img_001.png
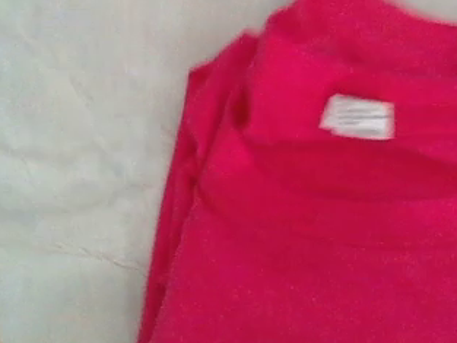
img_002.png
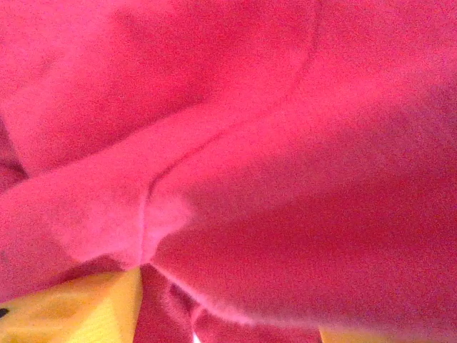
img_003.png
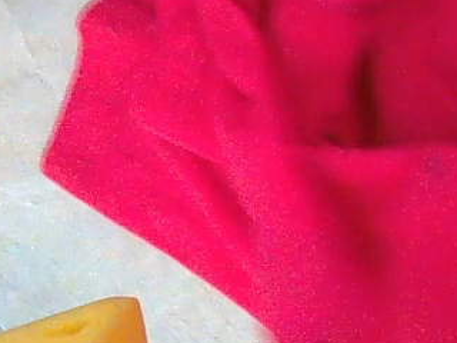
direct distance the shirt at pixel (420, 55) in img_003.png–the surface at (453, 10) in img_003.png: 1.8 centimetres
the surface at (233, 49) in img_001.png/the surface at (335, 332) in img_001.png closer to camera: the surface at (335, 332) in img_001.png
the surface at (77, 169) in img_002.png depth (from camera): 8.5 centimetres
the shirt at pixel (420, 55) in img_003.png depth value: 17.2 centimetres
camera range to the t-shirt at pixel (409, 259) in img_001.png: 23.5 centimetres
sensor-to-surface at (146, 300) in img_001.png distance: 25.3 centimetres
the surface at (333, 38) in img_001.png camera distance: 26.6 centimetres
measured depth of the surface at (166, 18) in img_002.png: 9.4 centimetres
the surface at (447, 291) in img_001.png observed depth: 23.4 centimetres
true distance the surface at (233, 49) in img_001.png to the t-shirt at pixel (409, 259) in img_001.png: 12.1 centimetres
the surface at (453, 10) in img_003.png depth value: 16.2 centimetres
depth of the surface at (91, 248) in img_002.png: 7.9 centimetres
